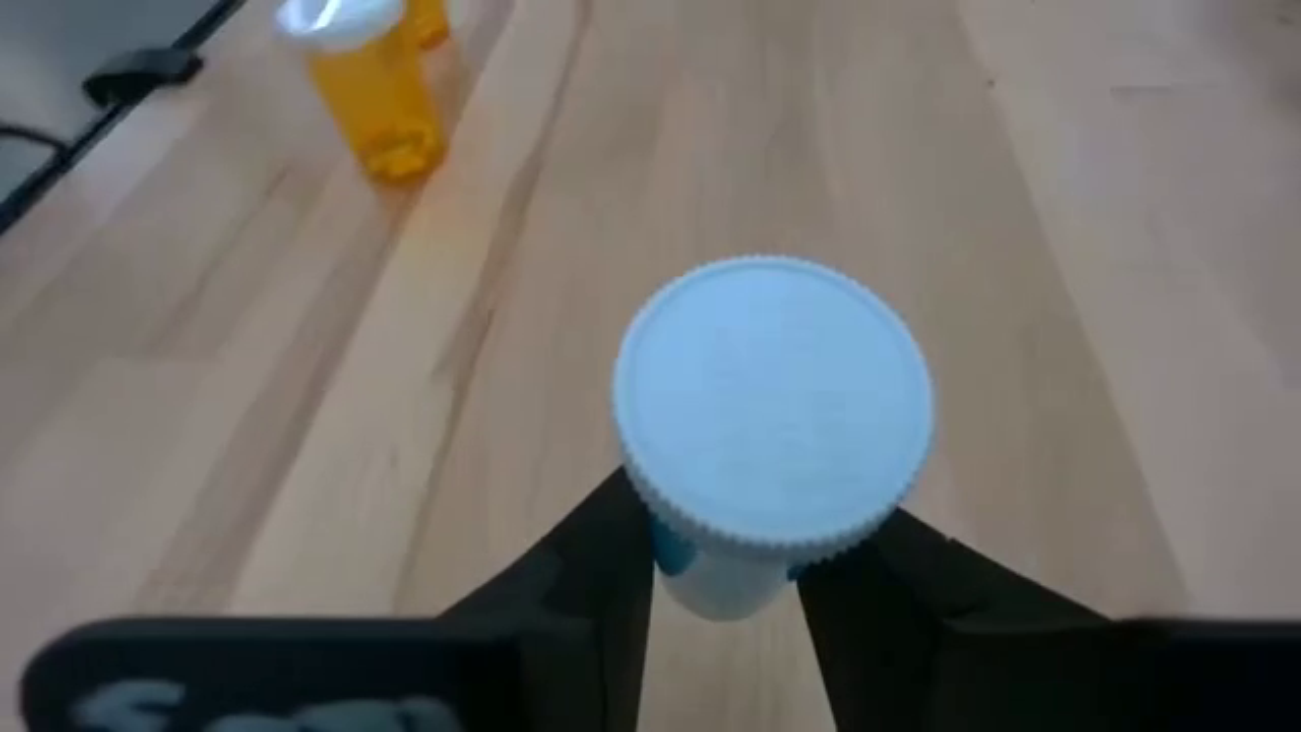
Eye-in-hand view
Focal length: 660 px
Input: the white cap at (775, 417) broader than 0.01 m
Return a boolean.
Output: true
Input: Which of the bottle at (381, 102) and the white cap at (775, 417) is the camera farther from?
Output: the bottle
